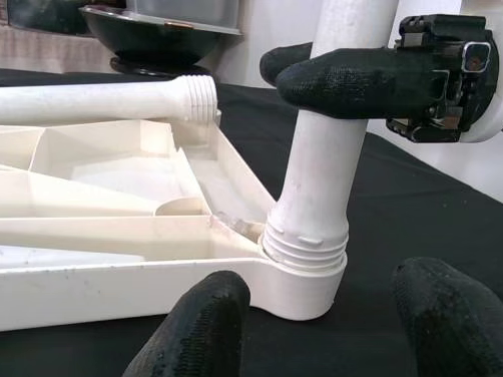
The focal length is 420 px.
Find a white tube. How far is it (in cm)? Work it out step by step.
Position in the image: (188, 95)
Opposite edges: (94, 84), (94, 120)
Size in pixels = 120 - 84 = 36 px
Real size ≈ 3.3 cm
Distance = focal length · real size / size in pixels = 420 · 3.3 / 36 = 38.5 cm
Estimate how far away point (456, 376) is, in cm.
6.9
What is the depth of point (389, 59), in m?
0.183
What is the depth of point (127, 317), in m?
0.234
